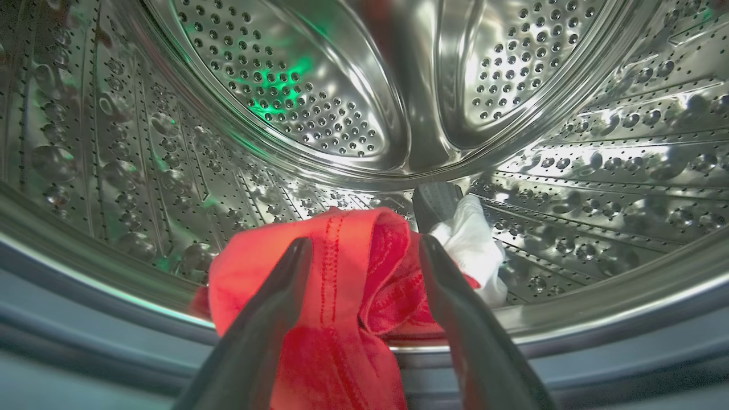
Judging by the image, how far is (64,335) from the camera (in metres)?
0.103

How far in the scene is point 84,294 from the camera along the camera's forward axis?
11.0cm

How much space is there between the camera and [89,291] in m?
0.110

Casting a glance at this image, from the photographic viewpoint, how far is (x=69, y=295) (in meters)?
0.108
